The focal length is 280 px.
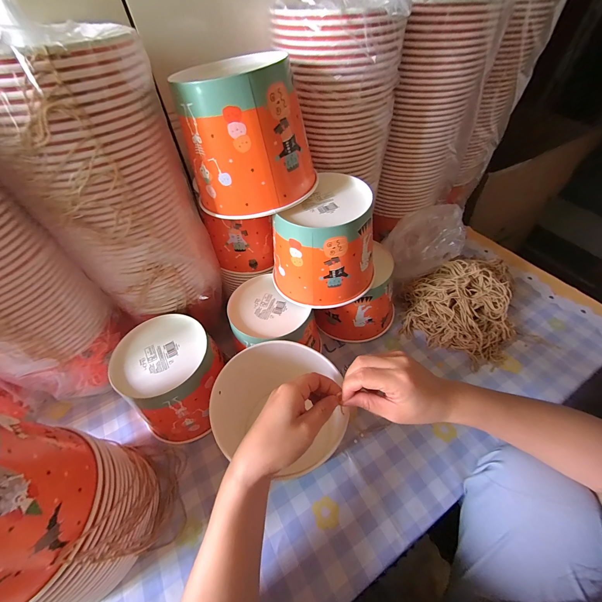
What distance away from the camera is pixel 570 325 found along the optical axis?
560mm

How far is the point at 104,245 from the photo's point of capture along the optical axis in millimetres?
315

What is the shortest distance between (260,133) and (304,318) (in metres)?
0.24

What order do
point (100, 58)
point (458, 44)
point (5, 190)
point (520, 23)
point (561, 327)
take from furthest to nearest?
1. point (561, 327)
2. point (520, 23)
3. point (458, 44)
4. point (5, 190)
5. point (100, 58)

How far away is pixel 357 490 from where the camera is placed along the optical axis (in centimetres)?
38.7

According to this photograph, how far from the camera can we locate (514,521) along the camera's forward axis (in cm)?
30.1

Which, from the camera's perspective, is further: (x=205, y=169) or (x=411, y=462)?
(x=411, y=462)

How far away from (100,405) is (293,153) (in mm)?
515

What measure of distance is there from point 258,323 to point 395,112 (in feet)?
1.29

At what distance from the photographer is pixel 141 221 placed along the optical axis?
0.32 metres

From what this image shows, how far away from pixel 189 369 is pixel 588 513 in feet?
1.54

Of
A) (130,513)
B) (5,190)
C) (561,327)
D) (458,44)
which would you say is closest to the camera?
(5,190)

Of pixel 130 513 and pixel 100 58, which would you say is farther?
pixel 130 513

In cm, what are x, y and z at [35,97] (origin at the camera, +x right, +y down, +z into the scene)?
(-20.9, -16.1, 21.9)

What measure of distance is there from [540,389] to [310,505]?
0.43m

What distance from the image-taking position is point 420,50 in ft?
1.22

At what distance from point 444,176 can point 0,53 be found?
1.951ft

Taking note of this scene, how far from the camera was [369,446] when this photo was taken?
42.0cm

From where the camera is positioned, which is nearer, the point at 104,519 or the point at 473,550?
the point at 104,519

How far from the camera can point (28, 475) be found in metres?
0.22

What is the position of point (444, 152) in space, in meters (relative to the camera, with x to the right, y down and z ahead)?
(0.251, -0.259, 0.484)

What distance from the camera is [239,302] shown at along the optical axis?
445 mm

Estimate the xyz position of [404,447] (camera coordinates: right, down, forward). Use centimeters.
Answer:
(15.5, 22.0, 41.7)
